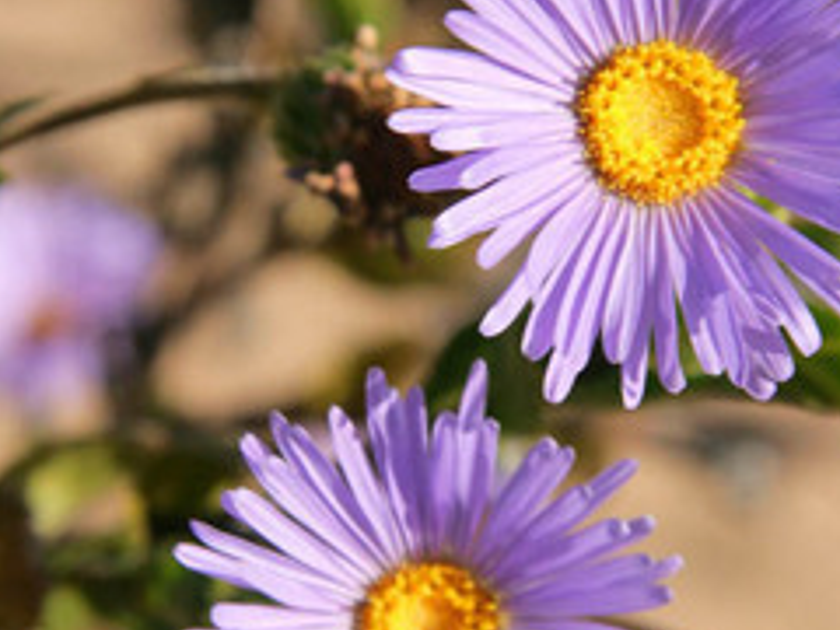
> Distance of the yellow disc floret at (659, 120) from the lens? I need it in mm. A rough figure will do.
187 mm
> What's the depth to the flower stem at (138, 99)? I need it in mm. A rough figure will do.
183 mm
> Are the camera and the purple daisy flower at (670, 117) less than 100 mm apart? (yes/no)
no
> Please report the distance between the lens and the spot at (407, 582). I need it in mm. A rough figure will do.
185 mm
